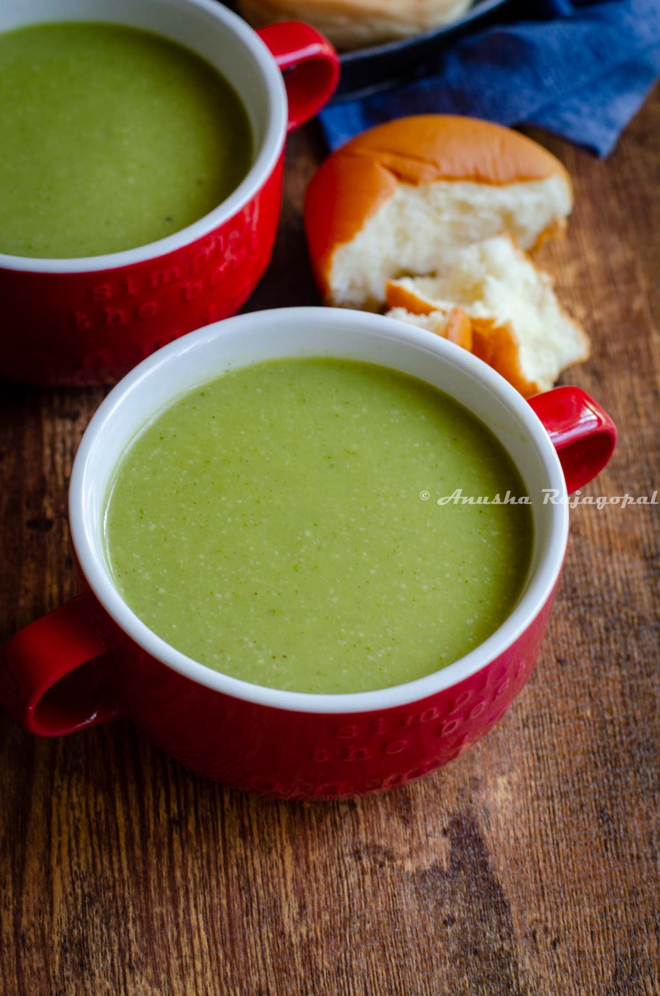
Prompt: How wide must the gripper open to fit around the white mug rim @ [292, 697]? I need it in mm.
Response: 106

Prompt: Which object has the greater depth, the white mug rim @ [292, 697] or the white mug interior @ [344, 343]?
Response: white mug interior

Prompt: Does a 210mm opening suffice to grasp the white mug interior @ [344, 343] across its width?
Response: Yes

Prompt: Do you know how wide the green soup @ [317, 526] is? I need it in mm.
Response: 97

